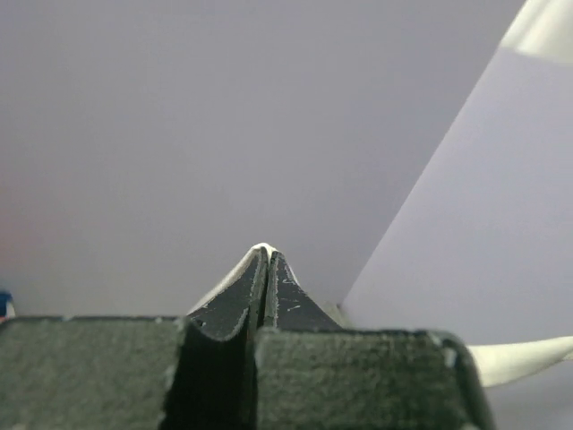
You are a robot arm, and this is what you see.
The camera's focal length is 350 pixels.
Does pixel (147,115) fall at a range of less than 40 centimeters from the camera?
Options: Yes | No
No
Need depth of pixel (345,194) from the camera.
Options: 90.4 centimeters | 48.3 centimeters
90.4 centimeters
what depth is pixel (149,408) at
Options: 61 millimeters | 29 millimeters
29 millimeters
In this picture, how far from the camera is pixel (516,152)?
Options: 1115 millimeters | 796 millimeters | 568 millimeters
796 millimeters
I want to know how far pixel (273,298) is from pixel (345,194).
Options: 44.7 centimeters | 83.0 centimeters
83.0 centimeters
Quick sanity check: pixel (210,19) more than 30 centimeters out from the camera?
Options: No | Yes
Yes
